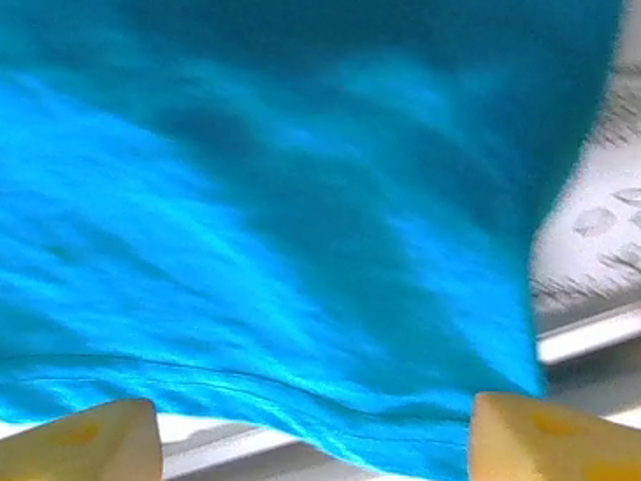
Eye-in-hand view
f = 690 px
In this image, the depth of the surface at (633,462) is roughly 7 centimetres.
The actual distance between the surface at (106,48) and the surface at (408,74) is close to 5 centimetres.
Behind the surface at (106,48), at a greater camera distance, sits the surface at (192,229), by 2 centimetres.
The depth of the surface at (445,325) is 14 centimetres.
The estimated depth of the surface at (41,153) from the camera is 13 centimetres.
